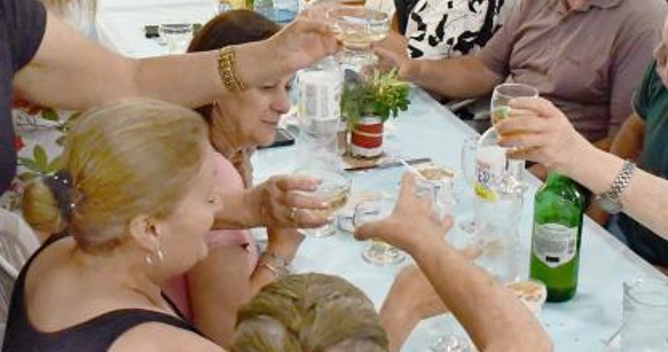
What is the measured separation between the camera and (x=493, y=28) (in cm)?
371

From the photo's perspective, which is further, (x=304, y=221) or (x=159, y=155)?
(x=304, y=221)

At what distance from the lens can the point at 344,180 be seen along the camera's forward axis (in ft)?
8.94

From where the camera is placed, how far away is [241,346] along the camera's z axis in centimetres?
136

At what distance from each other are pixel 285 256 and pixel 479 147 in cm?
45

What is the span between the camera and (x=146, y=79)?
8.10ft

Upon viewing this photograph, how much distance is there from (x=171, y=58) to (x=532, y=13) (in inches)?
52.7

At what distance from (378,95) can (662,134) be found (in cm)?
63

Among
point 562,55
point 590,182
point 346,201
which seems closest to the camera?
point 590,182

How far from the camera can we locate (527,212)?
261 cm

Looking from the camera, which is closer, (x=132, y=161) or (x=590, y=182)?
(x=132, y=161)

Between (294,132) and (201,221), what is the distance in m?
1.29

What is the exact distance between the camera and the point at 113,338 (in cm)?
163

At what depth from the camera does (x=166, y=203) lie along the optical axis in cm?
173

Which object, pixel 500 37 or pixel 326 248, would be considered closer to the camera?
pixel 326 248

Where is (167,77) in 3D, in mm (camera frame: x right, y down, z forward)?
(-314, -186, 2453)

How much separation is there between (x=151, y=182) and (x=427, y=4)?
2.21 metres

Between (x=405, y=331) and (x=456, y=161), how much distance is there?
103 cm

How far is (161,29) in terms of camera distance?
12.4 feet

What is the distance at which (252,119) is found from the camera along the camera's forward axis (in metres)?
2.48

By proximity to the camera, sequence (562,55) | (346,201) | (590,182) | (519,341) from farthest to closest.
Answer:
1. (562,55)
2. (346,201)
3. (590,182)
4. (519,341)

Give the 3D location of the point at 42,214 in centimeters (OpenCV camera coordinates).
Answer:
(-38, 5, 173)

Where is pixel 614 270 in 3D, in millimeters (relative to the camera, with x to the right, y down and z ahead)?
(520, 176, 2393)
